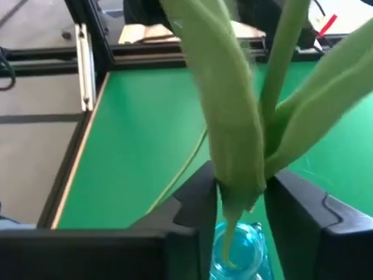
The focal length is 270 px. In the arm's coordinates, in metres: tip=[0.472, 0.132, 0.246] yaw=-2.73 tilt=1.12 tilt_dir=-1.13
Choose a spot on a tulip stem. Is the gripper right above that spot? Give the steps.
Tulip stem: at (284, 49)
Spot straight below the gripper: (247, 174)
Offset right in the image ≈ 0.009 m
Offset up in the image ≈ 0.007 m
Image right, in the arm's axes = (cos(yaw), sin(yaw)) = (cos(-2.73), sin(-2.73)) = (-0.916, -0.400)
Image up, in the arm's axes = (-sin(yaw), cos(yaw)) = (0.400, -0.916)
Move = offset right * image right + offset up * image up = 0.009 * (-0.916, -0.400) + 0.007 * (0.400, -0.916) = (-0.005, -0.010) m
Target = tip + move = (0.472, 0.132) + (-0.005, -0.010) = (0.467, 0.122) m
Distance to move = sqrt((-0.005)^2 + (-0.010)^2) = 0.011 m
Lined up (within 0.02 m)? 0.011 < 0.02, so yes
